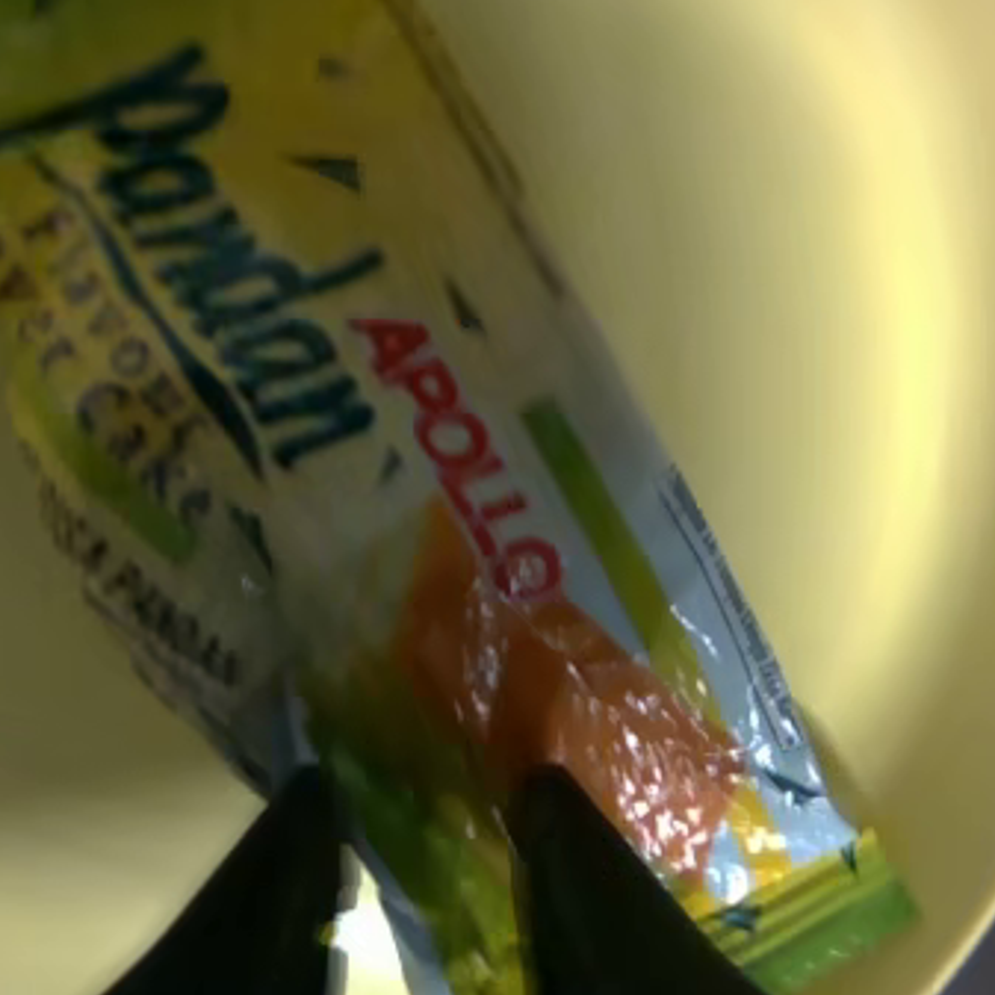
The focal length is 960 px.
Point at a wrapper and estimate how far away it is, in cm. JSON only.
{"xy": [370, 506], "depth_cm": 8.4}
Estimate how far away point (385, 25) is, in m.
0.09
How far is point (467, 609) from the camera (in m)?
0.09
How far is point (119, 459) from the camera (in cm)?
8.3
